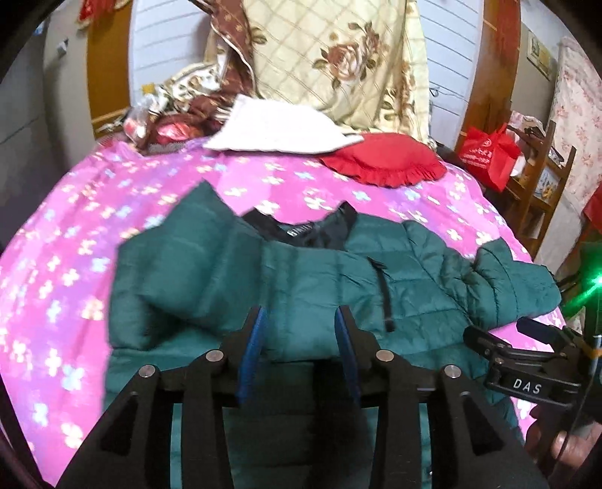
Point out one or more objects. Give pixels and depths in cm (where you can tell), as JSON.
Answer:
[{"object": "pink flowered bed cover", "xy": [60, 241]}, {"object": "dark green quilted jacket", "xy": [233, 275], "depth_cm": 18.6}]

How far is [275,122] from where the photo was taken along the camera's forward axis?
1.958ft

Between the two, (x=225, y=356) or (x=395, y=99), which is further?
(x=395, y=99)

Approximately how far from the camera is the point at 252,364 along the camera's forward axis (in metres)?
0.083

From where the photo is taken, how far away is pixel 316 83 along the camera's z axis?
73.4cm

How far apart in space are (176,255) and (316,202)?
326mm

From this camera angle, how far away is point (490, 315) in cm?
21.7

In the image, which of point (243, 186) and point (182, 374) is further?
point (243, 186)

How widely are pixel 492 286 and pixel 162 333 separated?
0.398 metres

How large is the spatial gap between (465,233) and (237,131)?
642 mm

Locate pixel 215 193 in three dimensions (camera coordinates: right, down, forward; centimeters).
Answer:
(-9.2, -6.3, 23.2)

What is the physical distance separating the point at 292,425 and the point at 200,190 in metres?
0.236

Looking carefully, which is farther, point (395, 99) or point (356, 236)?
point (395, 99)

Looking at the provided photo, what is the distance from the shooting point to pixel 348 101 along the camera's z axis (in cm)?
78.3

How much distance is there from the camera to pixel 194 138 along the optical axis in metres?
0.696

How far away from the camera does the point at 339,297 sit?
22.5cm

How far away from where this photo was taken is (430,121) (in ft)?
3.056

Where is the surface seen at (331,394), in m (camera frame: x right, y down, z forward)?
(0.026, 0.123, 0.173)
